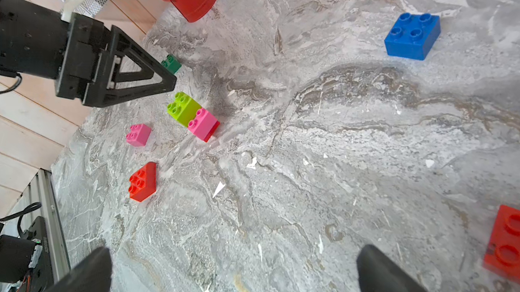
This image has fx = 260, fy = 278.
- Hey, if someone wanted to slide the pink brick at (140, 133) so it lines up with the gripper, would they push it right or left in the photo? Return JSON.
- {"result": "right"}
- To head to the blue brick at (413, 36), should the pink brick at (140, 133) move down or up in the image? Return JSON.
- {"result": "up"}
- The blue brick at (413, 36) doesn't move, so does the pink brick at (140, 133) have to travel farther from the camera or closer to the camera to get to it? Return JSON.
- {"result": "closer"}
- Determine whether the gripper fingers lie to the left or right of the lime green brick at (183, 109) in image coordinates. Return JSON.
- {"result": "right"}
